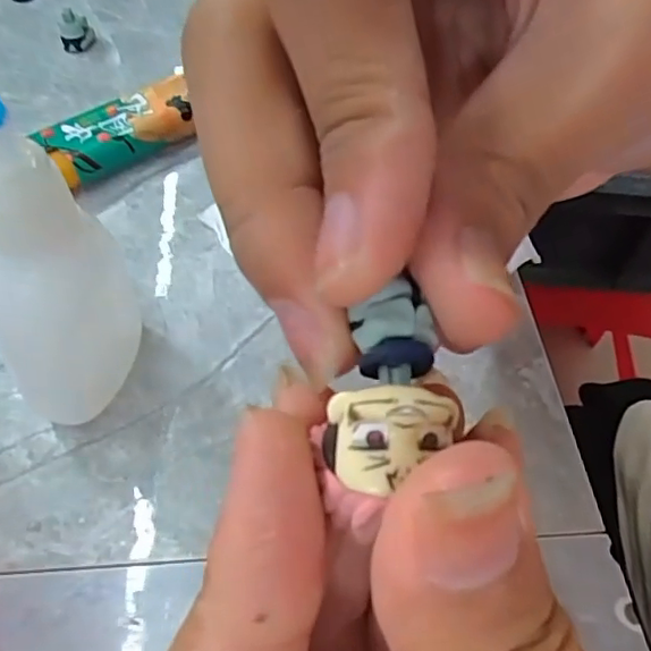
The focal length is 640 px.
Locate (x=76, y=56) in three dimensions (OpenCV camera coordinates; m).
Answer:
(-0.087, -0.094, 0.221)

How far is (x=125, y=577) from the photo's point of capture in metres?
0.127

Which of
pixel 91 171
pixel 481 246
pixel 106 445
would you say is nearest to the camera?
pixel 481 246

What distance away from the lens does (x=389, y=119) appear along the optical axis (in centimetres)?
7.3

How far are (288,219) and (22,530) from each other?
3.67 inches

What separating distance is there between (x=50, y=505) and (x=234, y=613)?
0.084 m

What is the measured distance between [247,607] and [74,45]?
215 mm

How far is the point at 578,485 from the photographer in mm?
144

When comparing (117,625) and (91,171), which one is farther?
(91,171)

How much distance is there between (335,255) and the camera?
0.244 feet

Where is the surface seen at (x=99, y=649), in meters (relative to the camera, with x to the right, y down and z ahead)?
(-0.042, 0.060, 0.119)

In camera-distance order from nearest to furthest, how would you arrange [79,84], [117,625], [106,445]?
[117,625], [106,445], [79,84]

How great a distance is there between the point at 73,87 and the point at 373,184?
0.579ft

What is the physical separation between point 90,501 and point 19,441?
0.072ft

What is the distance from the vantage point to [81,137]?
0.183 m

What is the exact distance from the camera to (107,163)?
0.605 feet

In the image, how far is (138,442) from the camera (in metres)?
0.142

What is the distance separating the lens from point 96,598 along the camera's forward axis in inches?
4.87

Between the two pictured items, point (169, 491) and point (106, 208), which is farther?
point (106, 208)

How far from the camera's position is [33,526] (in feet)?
0.428

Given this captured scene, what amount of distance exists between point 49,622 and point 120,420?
0.043m

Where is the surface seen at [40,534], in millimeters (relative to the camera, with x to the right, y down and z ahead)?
(-58, 43, 130)

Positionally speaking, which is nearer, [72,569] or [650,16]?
[650,16]
